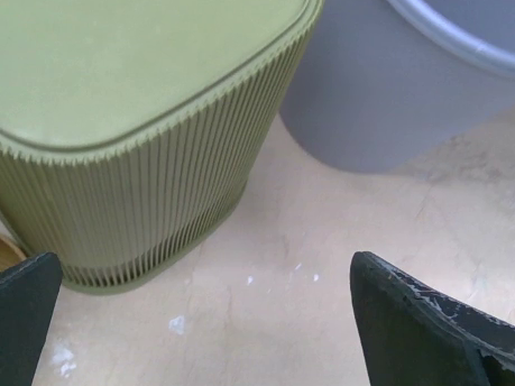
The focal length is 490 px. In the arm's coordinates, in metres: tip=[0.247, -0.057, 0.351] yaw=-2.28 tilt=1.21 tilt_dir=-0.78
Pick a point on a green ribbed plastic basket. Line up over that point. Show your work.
Green ribbed plastic basket: at (97, 27)
Where the gripper would land: (153, 330)
Offset right in the picture ≈ -0.046 m
Offset up in the picture ≈ 0.111 m
Picture right, in the arm's axes = (cos(yaw), sin(yaw)) = (cos(-2.28), sin(-2.28)) = (-0.651, -0.759)
Picture up, in the arm's axes = (-sin(yaw), cos(yaw)) = (0.759, -0.651)
Move = offset right × picture right + offset up × picture up = -0.046 × (-0.651, -0.759) + 0.111 × (0.759, -0.651) = (0.114, -0.037) m
New position = tip + move = (0.247, -0.057) + (0.114, -0.037) = (0.361, -0.094) m
Distance to move = √(0.114² + (-0.037)²) = 0.120 m
Lined up before moving (within 0.02 m)? 0.120 ≥ 0.02, so no
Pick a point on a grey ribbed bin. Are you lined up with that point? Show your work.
Grey ribbed bin: at (493, 2)
Where the gripper would land: (153, 330)
Offset right in the picture ≈ 0.291 m
Offset up in the picture ≈ 0.291 m
Picture right, in the arm's axes = (cos(yaw), sin(yaw)) = (cos(-2.28), sin(-2.28)) = (-0.651, -0.759)
Picture up, in the arm's axes = (-sin(yaw), cos(yaw)) = (0.759, -0.651)
Move = offset right × picture right + offset up × picture up = 0.291 × (-0.651, -0.759) + 0.291 × (0.759, -0.651) = (0.031, -0.410) m
New position = tip + move = (0.247, -0.057) + (0.031, -0.410) = (0.278, -0.467) m
Distance to move = √(0.031² + (-0.410)²) = 0.411 m
Lined up (within 0.02 m)? 0.411 ≥ 0.02, so no
